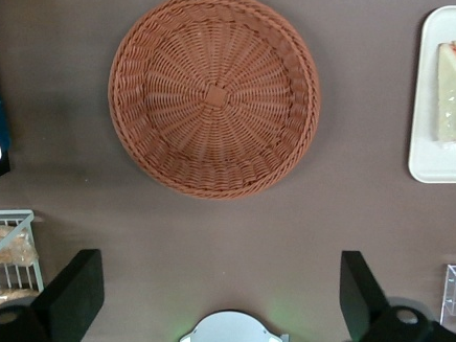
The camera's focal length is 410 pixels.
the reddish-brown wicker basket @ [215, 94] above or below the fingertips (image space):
Above.
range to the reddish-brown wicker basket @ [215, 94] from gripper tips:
449 mm.
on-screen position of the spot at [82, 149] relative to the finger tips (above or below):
Above.
